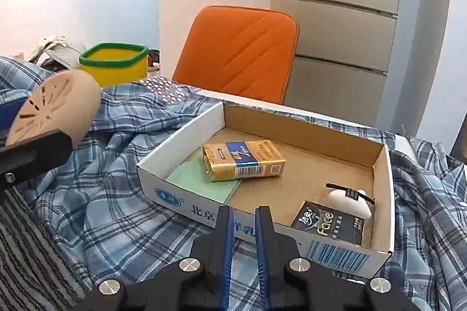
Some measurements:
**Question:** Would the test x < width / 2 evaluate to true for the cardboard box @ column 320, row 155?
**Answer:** No.

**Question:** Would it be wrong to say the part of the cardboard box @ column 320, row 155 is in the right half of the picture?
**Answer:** No.

